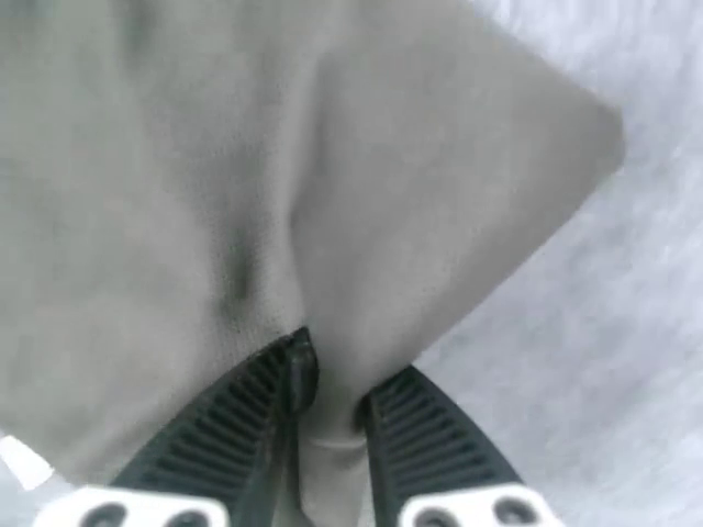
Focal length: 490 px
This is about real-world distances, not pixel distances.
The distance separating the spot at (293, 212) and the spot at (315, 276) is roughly 17 mm.
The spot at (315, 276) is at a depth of 126 mm.
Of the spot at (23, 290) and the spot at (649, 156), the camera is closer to the spot at (23, 290).
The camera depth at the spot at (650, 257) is 169 mm.
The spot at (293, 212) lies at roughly 122 mm from the camera.
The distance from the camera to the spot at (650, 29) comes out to 144 mm.
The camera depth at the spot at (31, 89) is 111 mm.
